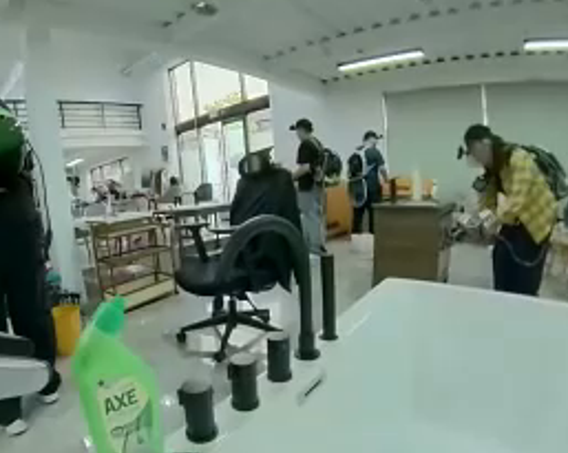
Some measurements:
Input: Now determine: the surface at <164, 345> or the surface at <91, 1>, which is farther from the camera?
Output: The surface at <91, 1>
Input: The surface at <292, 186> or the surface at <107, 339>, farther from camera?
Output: The surface at <292, 186>
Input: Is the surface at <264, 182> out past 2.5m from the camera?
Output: No
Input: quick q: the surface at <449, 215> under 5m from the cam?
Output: Yes
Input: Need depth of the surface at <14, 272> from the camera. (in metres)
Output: 1.05m
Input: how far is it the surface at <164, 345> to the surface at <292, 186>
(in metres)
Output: 1.22m
